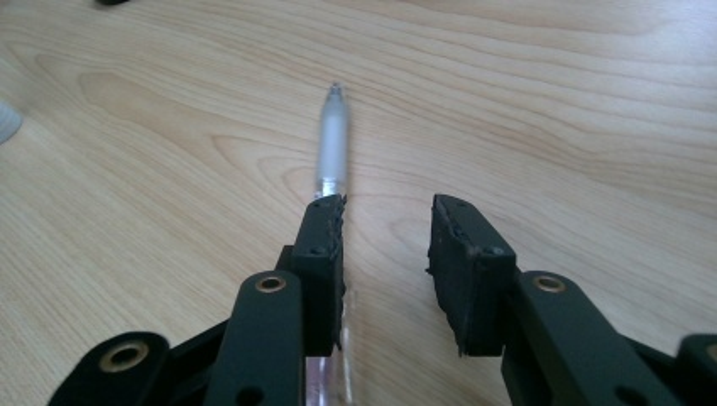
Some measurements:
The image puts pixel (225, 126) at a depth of 17 cm.
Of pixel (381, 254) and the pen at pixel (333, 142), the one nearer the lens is pixel (381, 254).
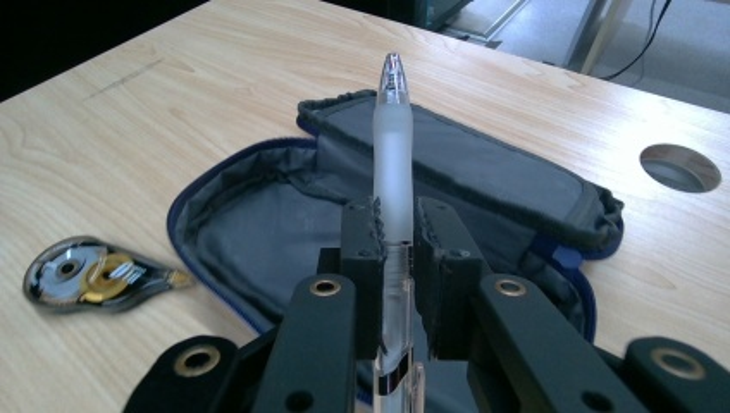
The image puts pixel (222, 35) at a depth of 44 cm.
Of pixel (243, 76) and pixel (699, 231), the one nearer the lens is pixel (699, 231).
